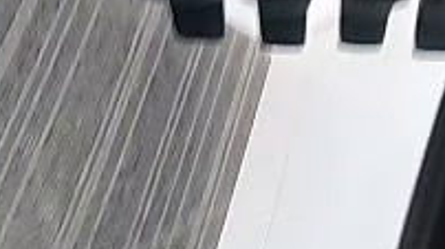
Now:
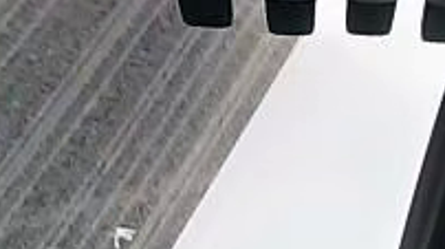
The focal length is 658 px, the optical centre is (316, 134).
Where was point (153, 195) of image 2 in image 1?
[184, 230]
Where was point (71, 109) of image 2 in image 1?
[106, 169]
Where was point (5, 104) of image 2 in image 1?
[52, 178]
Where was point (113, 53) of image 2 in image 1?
[129, 114]
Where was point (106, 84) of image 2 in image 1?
[129, 141]
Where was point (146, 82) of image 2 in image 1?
[159, 132]
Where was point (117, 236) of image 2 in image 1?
out of view
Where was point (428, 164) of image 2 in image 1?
on the gripper
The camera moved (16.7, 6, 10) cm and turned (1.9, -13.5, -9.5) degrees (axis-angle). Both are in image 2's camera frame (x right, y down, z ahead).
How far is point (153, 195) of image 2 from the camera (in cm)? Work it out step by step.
Match in image 1: (184, 230)
Lens distortion: small
Corrected for the turn = (184, 230) rotated by (-1.9, 13.5, 9.5) degrees = (324, 240)
Disparity in x = 324 - 153 = 171 px
Pixels from centre = 324 - 316 = 8 px
Depth = (focal length * move right - pixels from centre * move ahead) / disparity = (658 * 16.7 - 8 * 10) / 171 = (10988.6 - 80) / 171 = 10908.6 / 171 = 63.8 cm
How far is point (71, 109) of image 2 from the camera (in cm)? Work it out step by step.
Match in image 1: (106, 169)
Lens distortion: small
Corrected for the turn = (106, 169) rotated by (-1.9, 13.5, 9.5) degrees = (262, 168)
Disparity in x = 262 - 71 = 191 px
Pixels from centre = 262 - 316 = -54 px
Depth = (focal length * move right - pixels from centre * move ahead) / disparity = (658 * 16.7 - (-54) * 10) / 191 = (10988.6 - (-540)) / 191 = 11528.6 / 191 = 60.4 cm
